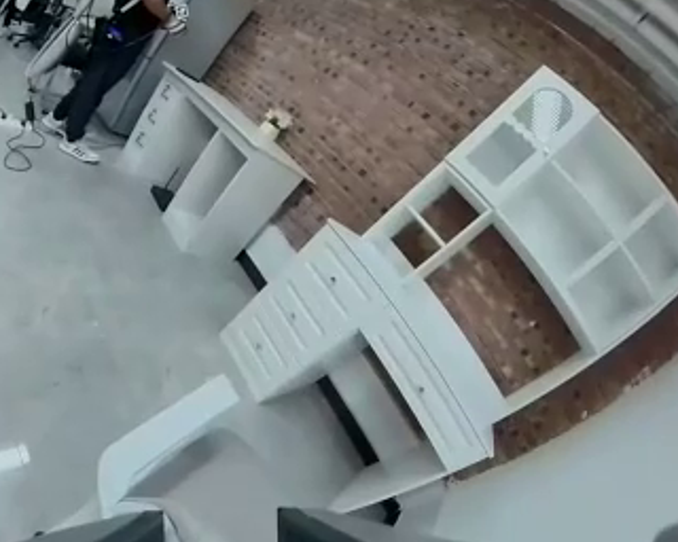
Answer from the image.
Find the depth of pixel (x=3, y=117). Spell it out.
One hundred twenty-three centimetres

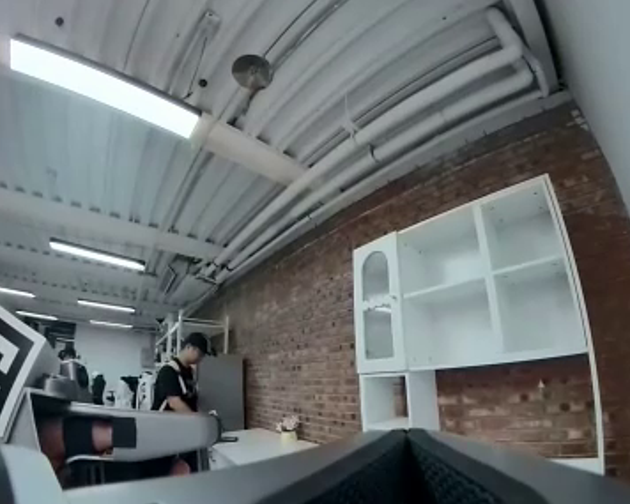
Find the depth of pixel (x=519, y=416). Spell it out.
Seventy-four centimetres

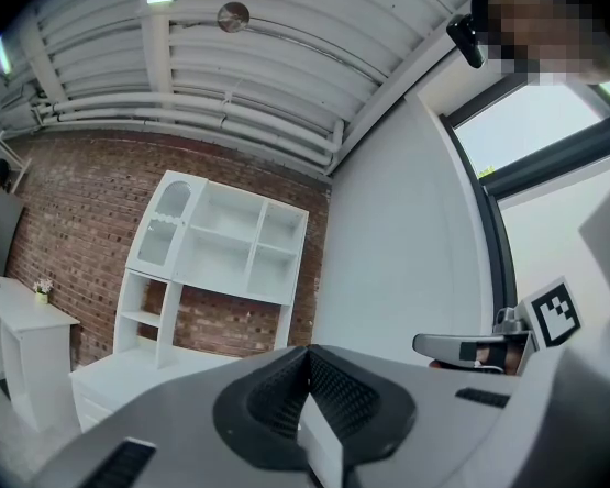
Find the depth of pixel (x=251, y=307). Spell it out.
One hundred twelve centimetres

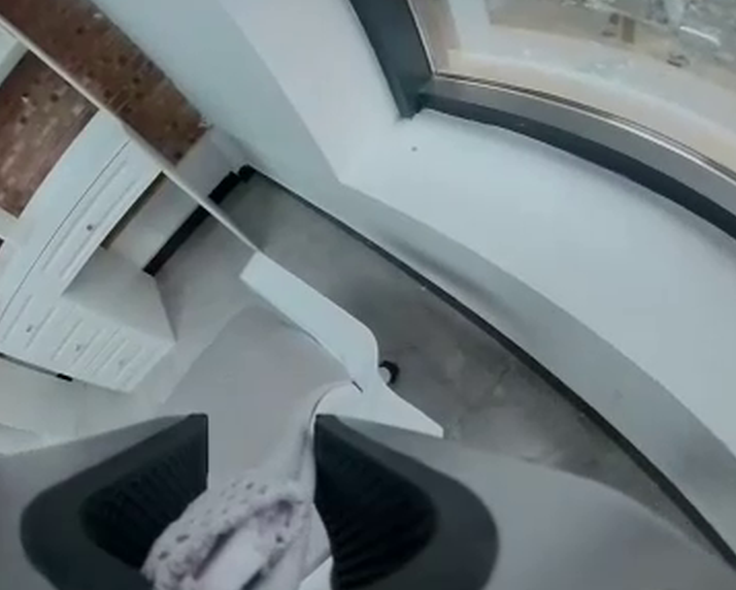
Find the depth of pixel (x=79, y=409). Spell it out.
One hundred twenty-seven centimetres

